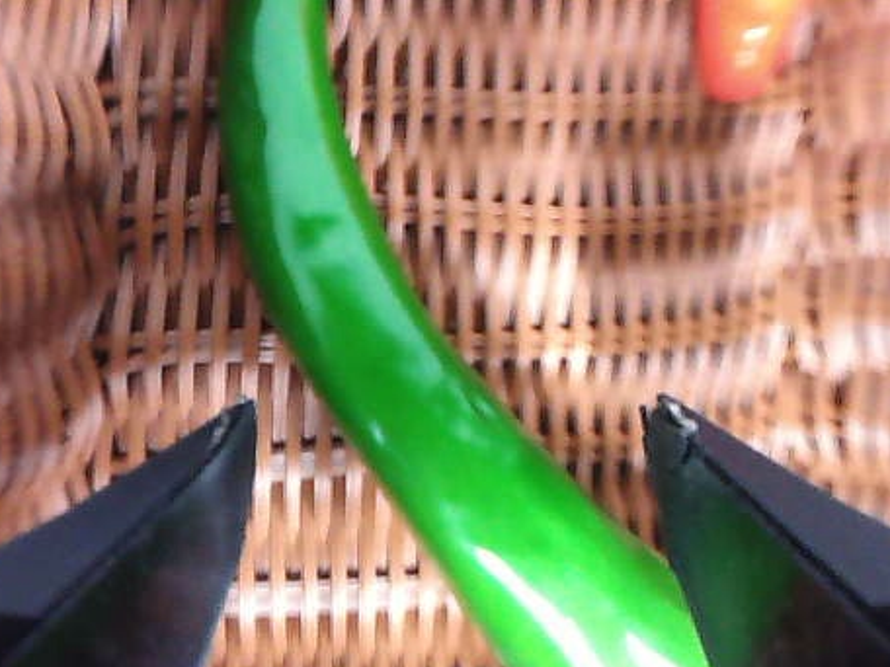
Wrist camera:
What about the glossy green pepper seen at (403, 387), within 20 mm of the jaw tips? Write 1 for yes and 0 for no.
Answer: 1
